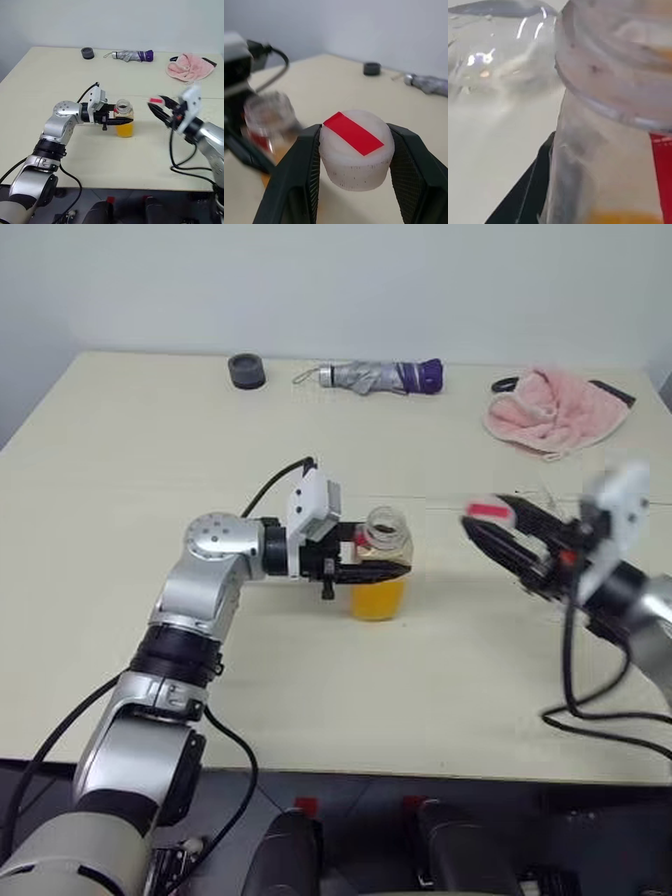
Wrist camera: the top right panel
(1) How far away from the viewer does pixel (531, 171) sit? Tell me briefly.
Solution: Pixel (531, 171) has a depth from the camera of 78 millimetres.
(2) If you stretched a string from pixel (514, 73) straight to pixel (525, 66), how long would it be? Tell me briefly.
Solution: Pixel (514, 73) and pixel (525, 66) sit about 12 millimetres from each other.
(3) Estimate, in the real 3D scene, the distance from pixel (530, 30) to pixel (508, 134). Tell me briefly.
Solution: The direct distance between pixel (530, 30) and pixel (508, 134) works out to 76 millimetres.
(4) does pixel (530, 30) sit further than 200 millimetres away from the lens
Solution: yes
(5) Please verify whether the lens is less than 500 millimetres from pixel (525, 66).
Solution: yes
